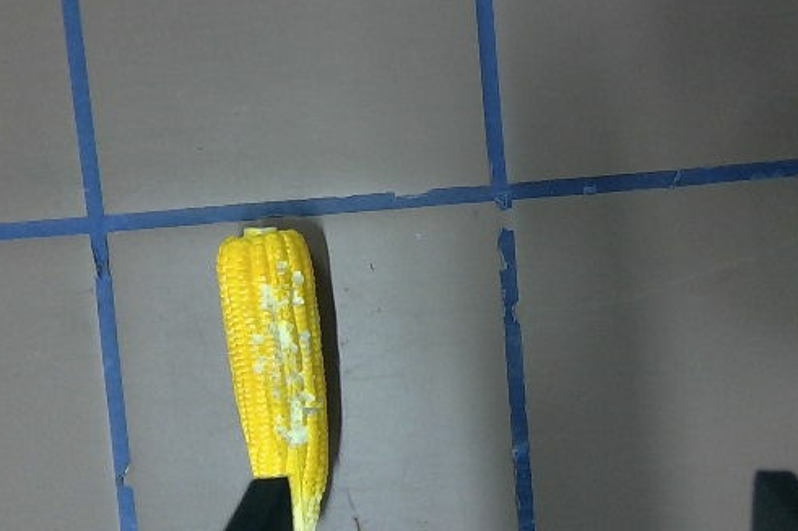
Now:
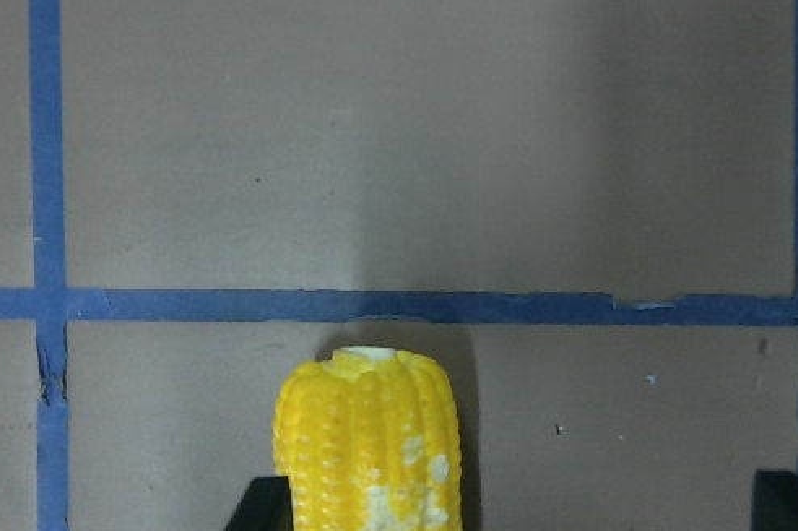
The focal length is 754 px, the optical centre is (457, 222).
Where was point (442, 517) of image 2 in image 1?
[301, 302]
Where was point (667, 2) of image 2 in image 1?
[407, 35]
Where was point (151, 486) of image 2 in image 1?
[159, 316]
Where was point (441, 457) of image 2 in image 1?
[298, 272]
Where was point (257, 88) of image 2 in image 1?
[195, 99]
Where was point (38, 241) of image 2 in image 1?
[86, 191]
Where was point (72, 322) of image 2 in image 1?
[109, 233]
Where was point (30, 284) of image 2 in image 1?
[84, 215]
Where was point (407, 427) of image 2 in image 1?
[278, 257]
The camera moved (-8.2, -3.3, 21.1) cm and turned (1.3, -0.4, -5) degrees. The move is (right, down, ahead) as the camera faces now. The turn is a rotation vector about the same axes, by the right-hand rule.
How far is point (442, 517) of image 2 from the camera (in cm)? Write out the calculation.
In image 1: (301, 302)
Lens distortion: small
Without the rotation = (301, 302) rotated by (-1.3, 0.4, 5) degrees = (299, 305)
Disparity in y = 305 − 517 = -212 px
Pixels from centre = 305 − 222 = 83 px
Depth = (focal length × move down − pixels from centre × move ahead) / disparity = (754 × (-3.3) − 83 × 21.1) / (-212) = (-2488.2 − 1751.3) / (-212) = -4239.5 / (-212) = 20.0 cm
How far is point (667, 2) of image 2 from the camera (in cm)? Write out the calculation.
In image 1: (407, 35)
Lens distortion: small
Without the rotation = (407, 35) rotated by (-1.3, 0.4, 5) degrees = (428, 50)
Disparity in x = 428 − 667 = -239 px
Pixels from centre = 428 − 457 = -29 px
Depth = (focal length × move right − pixels from centre × move ahead) / disparity = (754 × (-8.2) − (-29) × 21.1) / (-239) = (-6182.8 − (-611.9)) / (-239) = -5570.9 / (-239) = 23.3 cm
